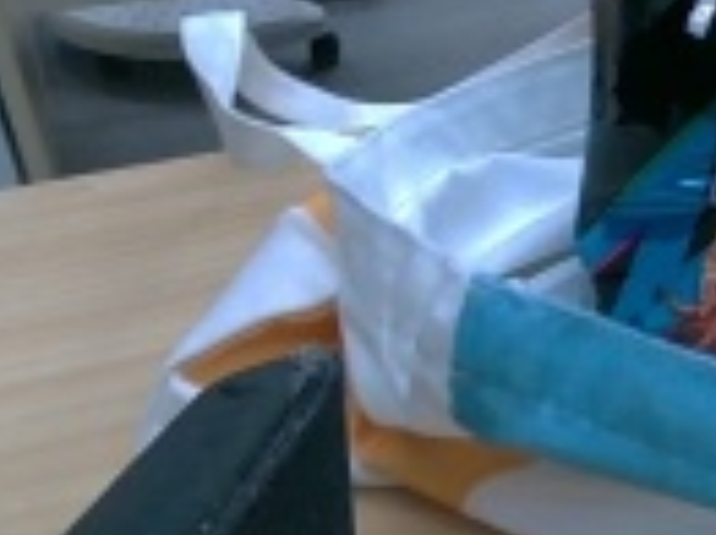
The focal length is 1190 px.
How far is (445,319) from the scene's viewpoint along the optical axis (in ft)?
0.85

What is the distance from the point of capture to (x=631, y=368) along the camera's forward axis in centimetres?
24.1

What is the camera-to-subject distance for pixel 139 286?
45.3cm

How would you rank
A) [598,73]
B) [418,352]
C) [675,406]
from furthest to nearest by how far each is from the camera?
[598,73] > [418,352] > [675,406]

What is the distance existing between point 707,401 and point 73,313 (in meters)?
0.27

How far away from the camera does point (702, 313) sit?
30.6 cm

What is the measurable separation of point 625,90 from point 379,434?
113 mm

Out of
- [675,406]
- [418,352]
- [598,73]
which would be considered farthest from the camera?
[598,73]

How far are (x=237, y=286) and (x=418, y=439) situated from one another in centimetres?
7.9

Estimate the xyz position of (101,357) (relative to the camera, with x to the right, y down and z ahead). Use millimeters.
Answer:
(-82, 31, 418)

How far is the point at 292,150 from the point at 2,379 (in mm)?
132

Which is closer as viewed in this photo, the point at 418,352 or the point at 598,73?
the point at 418,352

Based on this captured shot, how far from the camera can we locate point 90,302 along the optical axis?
0.45m

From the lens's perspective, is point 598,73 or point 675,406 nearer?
point 675,406

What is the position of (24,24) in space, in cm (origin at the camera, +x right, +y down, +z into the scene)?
(-36.5, -27.2, 148.0)

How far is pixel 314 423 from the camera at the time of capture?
0.09m

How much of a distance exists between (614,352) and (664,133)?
8.1 cm

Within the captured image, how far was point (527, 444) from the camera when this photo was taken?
0.25 m

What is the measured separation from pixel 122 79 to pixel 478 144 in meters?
1.66

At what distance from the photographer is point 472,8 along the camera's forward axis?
214.2cm

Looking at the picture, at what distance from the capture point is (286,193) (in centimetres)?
49.9

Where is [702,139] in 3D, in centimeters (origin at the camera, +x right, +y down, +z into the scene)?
(8.8, -3.3, 29.5)
